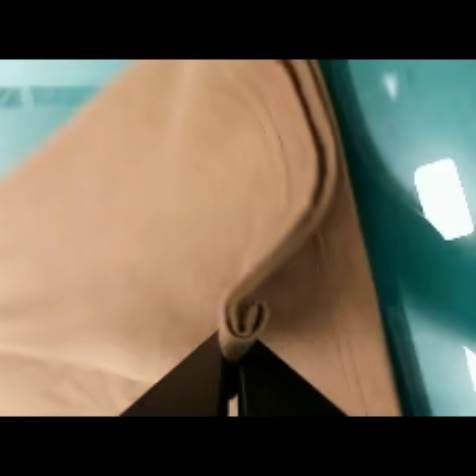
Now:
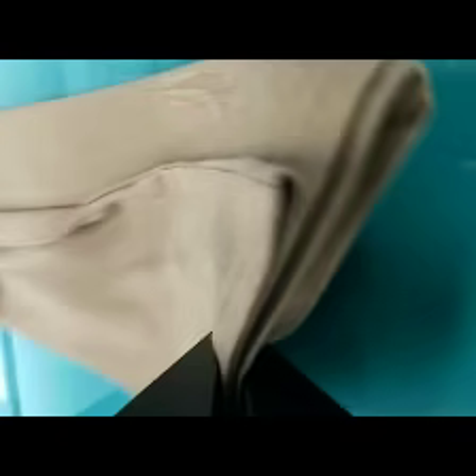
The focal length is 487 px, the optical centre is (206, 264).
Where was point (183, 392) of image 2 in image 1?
on the gripper
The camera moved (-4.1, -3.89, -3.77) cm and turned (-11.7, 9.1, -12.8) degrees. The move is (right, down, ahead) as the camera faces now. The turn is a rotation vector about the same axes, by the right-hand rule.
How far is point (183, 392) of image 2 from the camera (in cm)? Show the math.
Match in image 1: it moves with the camera, so can't triangulate
Depth by eye ~ 11.6 cm
